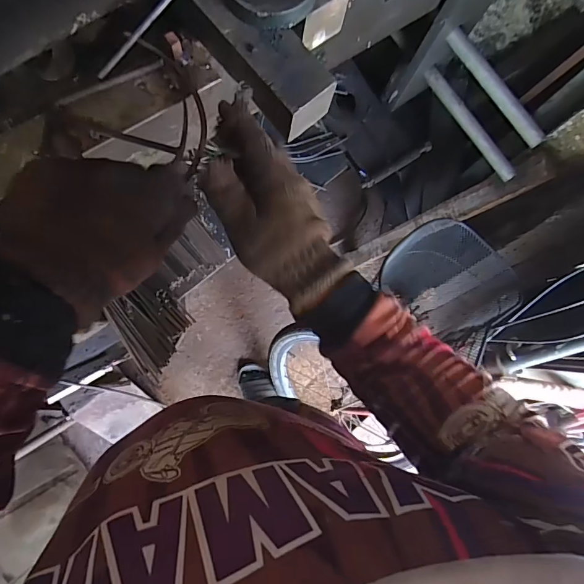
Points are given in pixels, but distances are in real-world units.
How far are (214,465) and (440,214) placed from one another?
36.44 inches

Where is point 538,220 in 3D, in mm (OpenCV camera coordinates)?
(542, -157, 920)

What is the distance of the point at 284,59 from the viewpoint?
344 mm

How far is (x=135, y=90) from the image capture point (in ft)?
1.198

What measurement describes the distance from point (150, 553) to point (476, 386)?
250mm

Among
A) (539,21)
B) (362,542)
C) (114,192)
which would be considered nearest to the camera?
(362,542)

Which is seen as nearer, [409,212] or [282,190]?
[282,190]

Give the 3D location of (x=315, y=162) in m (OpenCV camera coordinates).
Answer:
(0.056, -0.304, 0.980)

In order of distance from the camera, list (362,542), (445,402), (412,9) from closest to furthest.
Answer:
(362,542), (445,402), (412,9)

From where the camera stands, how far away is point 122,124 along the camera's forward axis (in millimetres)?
367

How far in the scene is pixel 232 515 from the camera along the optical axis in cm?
24.3

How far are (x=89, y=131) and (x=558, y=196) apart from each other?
88.9cm

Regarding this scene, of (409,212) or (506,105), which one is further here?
(409,212)

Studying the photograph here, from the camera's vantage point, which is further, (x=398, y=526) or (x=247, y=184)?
(x=247, y=184)

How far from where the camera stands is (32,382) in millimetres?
244

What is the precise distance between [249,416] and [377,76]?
0.886m

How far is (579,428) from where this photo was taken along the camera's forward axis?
110.3 centimetres

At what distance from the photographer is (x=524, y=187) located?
889mm

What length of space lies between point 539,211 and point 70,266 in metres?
0.958

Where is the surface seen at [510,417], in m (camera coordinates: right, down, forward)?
(0.164, 0.094, 0.313)

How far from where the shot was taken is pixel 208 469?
286 millimetres

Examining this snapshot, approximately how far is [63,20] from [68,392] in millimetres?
770

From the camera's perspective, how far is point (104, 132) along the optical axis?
36.0 centimetres
